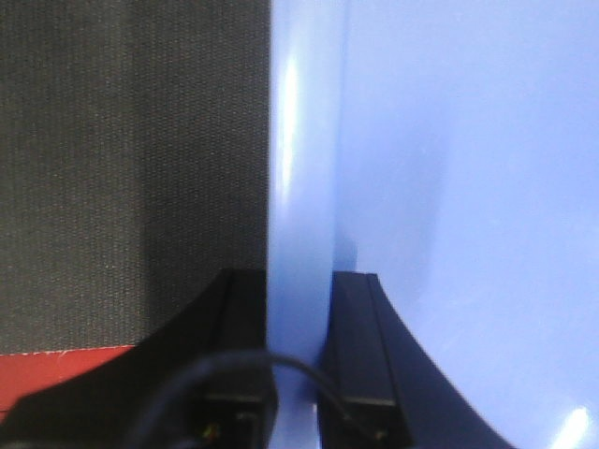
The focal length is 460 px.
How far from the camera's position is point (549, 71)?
117 millimetres

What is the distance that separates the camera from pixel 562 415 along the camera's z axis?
0.496 ft

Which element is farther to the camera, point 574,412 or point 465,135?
point 574,412

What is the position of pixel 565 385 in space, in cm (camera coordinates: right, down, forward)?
(8.8, 5.8, 14.7)

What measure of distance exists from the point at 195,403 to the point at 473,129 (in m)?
0.092

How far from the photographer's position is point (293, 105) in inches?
3.15

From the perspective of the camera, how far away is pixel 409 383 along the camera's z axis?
70 mm

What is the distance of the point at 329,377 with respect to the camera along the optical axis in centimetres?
7.5

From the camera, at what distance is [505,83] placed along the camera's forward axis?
0.384 feet

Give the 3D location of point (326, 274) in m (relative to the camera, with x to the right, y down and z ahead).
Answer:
(0.007, 0.013, 0.087)

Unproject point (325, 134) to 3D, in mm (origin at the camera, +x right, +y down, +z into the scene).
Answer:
(6, -12, 80)

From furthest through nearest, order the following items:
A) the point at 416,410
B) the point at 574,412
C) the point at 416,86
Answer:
1. the point at 574,412
2. the point at 416,86
3. the point at 416,410

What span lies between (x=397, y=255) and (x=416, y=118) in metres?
0.037

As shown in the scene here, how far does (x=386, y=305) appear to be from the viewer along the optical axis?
94mm

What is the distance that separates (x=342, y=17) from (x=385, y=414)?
0.063 meters

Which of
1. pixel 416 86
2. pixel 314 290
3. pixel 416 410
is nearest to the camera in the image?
pixel 416 410

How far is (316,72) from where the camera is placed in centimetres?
7.8

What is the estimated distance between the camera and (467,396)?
0.144 m

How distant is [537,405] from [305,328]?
106 mm

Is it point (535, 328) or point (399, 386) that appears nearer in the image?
point (399, 386)

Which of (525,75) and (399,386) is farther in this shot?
(525,75)
